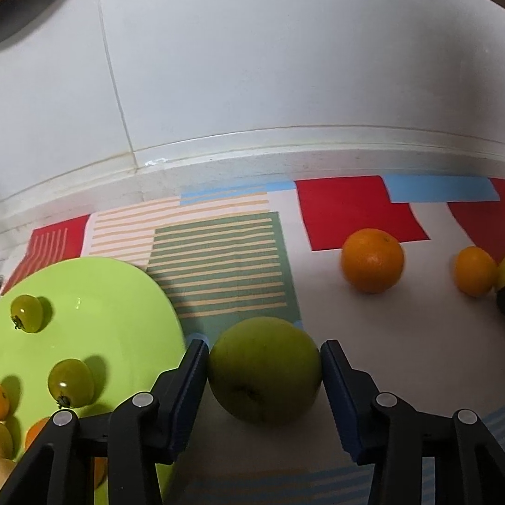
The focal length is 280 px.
> Which direction, right or left, gets the green apple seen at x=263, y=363 over to the lime green plate seen at x=111, y=319?
left
> Is the green apple less wide than 2 cm?
no
> Does the green apple have to move farther from or closer to the camera to get to the lime green plate seen at x=111, y=319?
farther
